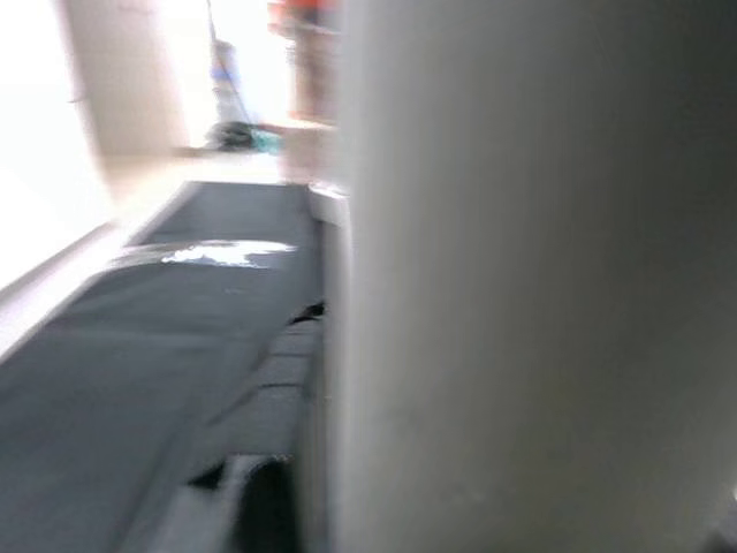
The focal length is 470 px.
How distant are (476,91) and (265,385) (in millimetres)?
52

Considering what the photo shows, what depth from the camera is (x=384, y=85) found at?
4.3 cm

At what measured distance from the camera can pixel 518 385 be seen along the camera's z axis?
0.05 metres

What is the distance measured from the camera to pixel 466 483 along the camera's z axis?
0.200ft

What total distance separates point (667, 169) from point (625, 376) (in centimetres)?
2.4

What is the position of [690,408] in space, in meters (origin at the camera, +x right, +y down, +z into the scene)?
(0.038, 0.017, 0.056)

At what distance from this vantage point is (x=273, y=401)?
0.07m

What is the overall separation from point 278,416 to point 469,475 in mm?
28

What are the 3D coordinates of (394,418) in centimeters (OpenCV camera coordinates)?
(0.3, 1.9, 5.9)

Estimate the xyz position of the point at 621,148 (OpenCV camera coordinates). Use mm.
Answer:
(22, -11, 41)

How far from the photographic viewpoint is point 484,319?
5.0cm

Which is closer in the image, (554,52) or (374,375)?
(554,52)

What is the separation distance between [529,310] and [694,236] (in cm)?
1.7

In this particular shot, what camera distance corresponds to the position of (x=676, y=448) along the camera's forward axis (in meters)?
0.06

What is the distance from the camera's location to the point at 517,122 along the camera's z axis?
0.04 metres

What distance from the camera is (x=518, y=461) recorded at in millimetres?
58

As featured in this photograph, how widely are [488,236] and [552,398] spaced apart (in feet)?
0.07

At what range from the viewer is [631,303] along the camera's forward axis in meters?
0.05

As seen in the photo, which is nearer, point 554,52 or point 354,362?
point 554,52
